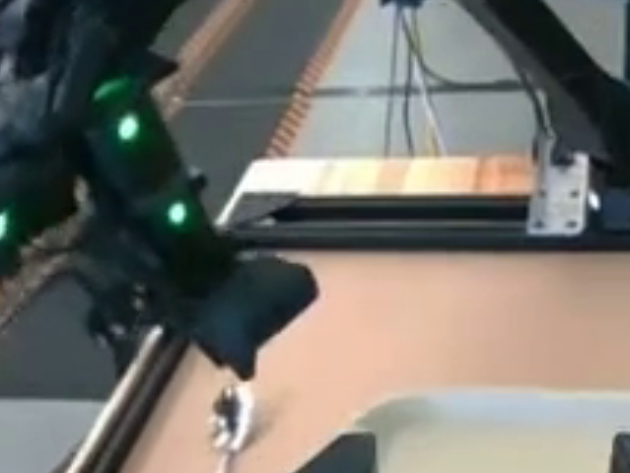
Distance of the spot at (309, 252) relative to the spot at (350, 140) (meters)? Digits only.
2.291
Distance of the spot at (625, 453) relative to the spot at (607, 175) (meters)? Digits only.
0.808
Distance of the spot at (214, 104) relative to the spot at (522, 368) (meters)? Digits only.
2.971
